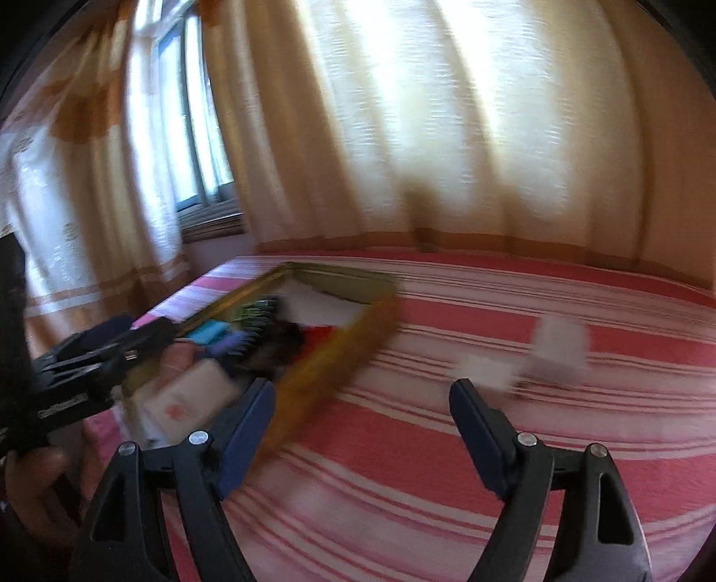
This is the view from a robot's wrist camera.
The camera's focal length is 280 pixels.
distance the surface at (437,156) and the surface at (354,234)
In mm, please. Reply in plain English. About 220 mm.
Can you measure the surface at (529,224) to the surface at (591,273), in mm? Reply in plain English. That's roughly 134 mm.
Which is at less depth: the surface at (529,224) or the surface at (280,306)? Reply in plain English. It looks like the surface at (280,306) is nearer.
Can you tell if the surface at (591,273) is more than 100 mm away from the camera? Write 1 for yes and 0 for no. 1
How far back from the lens is the surface at (437,156), in mm? Reply in plain English. The depth is 379 mm.
As seen in the photo, which lies farther from the camera: the surface at (357,480) or the surface at (354,234)? Reply in plain English. The farther one is the surface at (354,234).
Find the depth of the surface at (136,216). In mm, please. Reply in plain English. The surface at (136,216) sits about 698 mm away.
how far away is the surface at (280,306) from the surface at (136,216)
In mm, please. Reply in plain English. It's about 935 mm.
